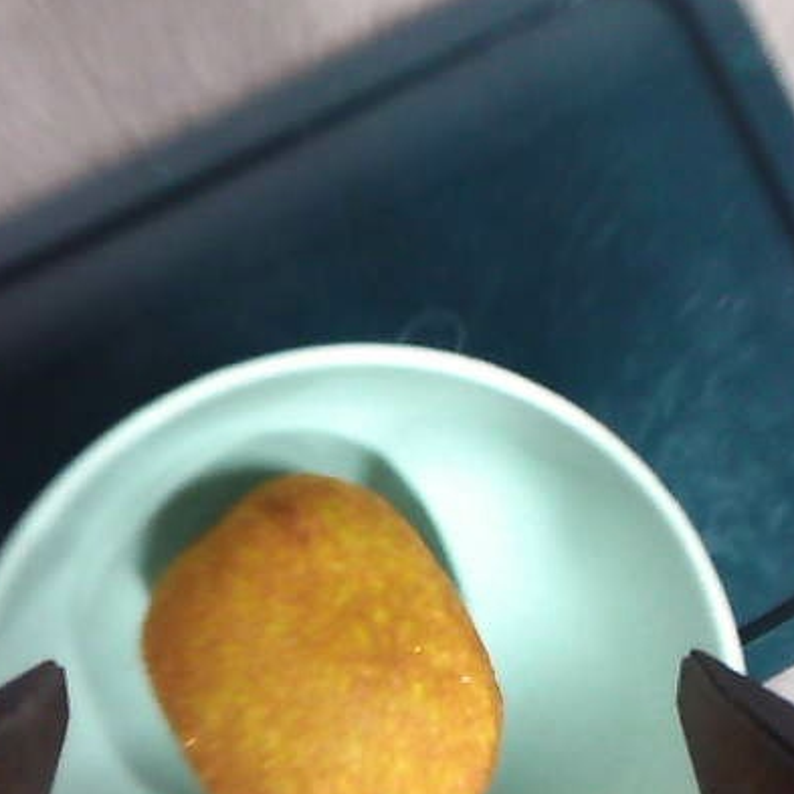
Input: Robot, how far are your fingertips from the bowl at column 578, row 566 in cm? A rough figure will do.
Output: 7 cm.
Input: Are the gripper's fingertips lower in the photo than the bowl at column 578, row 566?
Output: Yes.
